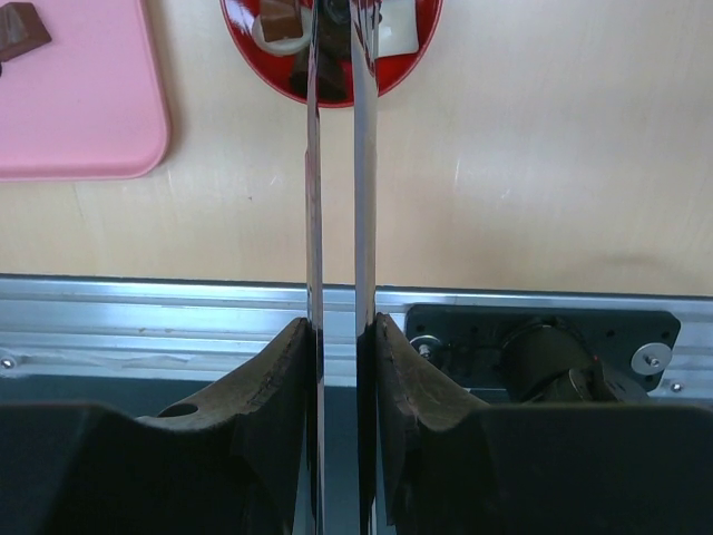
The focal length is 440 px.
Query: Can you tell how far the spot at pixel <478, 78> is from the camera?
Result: 25.5 cm
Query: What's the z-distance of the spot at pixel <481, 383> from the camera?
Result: 35.1 cm
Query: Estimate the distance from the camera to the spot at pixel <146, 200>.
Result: 29.5 cm
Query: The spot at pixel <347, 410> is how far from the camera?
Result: 36.6 cm
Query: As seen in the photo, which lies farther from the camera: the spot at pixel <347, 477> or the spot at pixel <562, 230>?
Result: The spot at pixel <347, 477>
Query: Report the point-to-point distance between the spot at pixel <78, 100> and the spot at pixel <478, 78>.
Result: 24.2 cm
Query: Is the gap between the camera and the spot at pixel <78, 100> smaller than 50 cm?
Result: Yes
